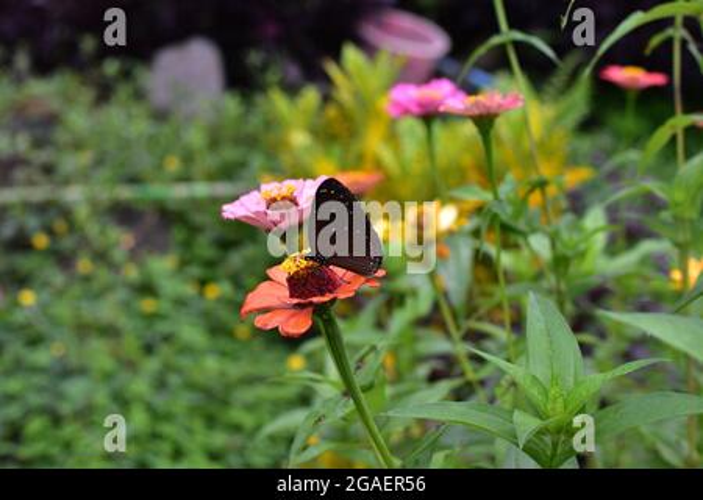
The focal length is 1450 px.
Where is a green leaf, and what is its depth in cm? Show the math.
Pixel: (463, 416)
Edge pixels: (388, 411), (511, 424)
Size in pixels = sqrt((511 - 388)**2 + (424 - 411)**2) = 124 px
Physical size ~ 6.0 cm
Distance from the camera = focal length * physical size / size in pixels = 1450 * 6.0 / 124 = 70.2 cm
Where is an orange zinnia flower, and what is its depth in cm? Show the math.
Pixel: (299, 294)
Edge pixels: (241, 314), (381, 269)
Size in pixels = sqrt((381 - 241)**2 + (314 - 269)**2) = 147 px
Physical size ~ 7.2 cm
Distance from the camera = focal length * physical size / size in pixels = 1450 * 7.2 / 147 = 71.0 cm
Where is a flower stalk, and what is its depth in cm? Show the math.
Pixel: (685, 249)
Edge pixels: (675, 17), (694, 467)
Size in pixels = sqrt((694 - 675)**2 + (467 - 17)**2) = 450 px
Physical size ~ 28.8 cm
Distance from the camera = focal length * physical size / size in pixels = 1450 * 28.8 / 450 = 92.8 cm
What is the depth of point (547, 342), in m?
0.728
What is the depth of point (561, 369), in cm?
72.3
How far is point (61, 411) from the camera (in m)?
1.366
